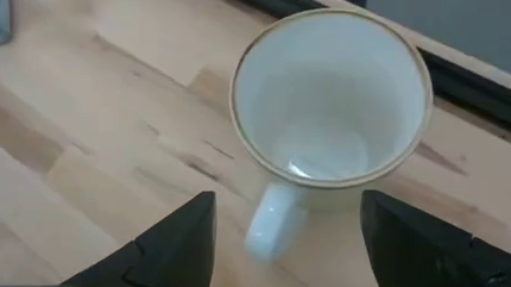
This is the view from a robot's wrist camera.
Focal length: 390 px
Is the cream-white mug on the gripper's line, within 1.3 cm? no
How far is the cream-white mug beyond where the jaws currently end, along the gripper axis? approximately 10.4 cm
